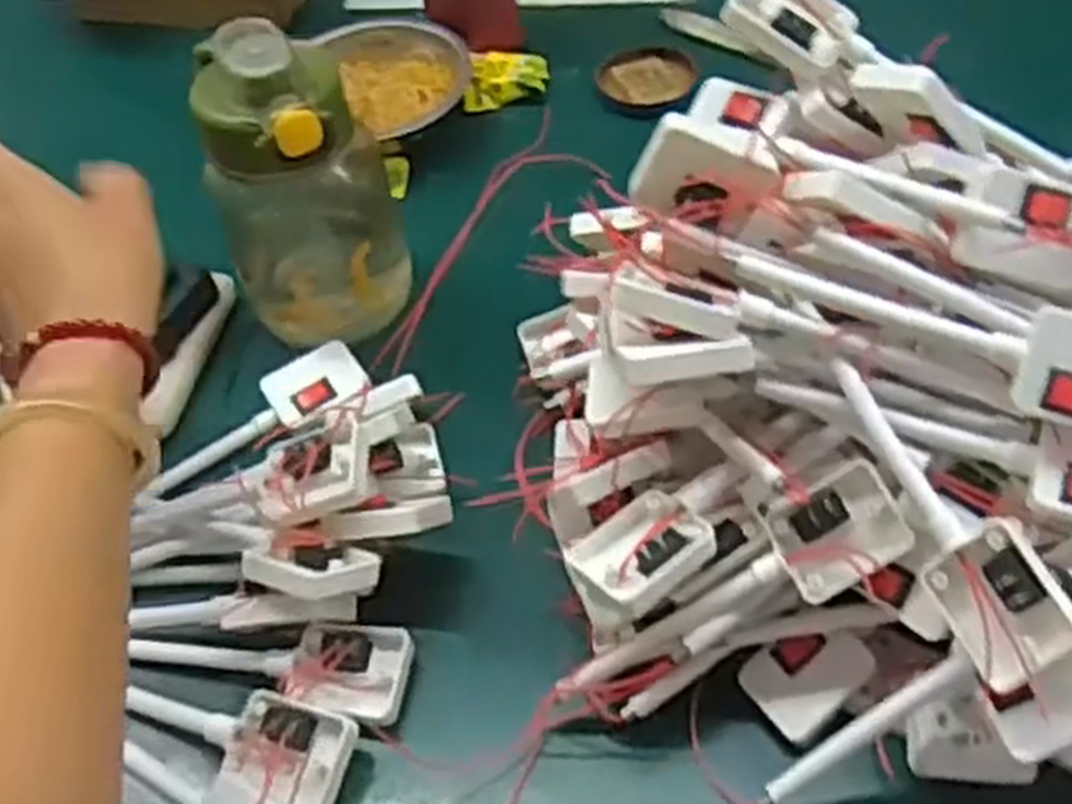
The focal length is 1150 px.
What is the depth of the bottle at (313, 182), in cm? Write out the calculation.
Endpoints: (239, 18), (353, 343)
Actual span: about 17.3 cm
Apparent span = sqrt((353 - 239)^2 + (343 - 18)^2) = 344 px
Distance from the camera = focal length * actual span / apparent span = 1150 * 17.3 / 344 = 57.8 cm
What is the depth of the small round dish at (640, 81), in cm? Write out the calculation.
Endpoints: (594, 81), (699, 81)
Actual span: about 7.0 cm
Apparent span = 699 - 594 = 105 px
Distance from the camera = focal length * actual span / apparent span = 1150 * 7.0 / 105 = 76.7 cm
